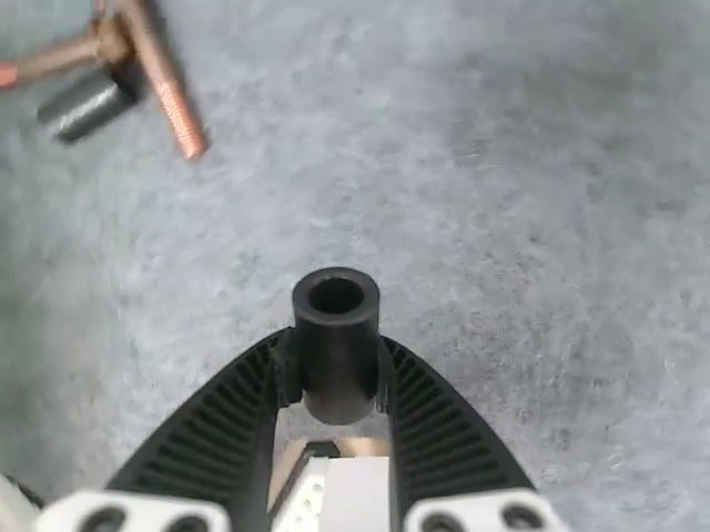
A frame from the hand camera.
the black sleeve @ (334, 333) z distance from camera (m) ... 0.107
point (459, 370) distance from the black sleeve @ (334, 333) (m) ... 0.152
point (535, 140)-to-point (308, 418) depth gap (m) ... 0.043
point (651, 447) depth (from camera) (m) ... 0.255
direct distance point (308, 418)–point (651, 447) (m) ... 0.175
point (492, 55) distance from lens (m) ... 0.203
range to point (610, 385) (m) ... 0.246
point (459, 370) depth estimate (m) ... 0.245
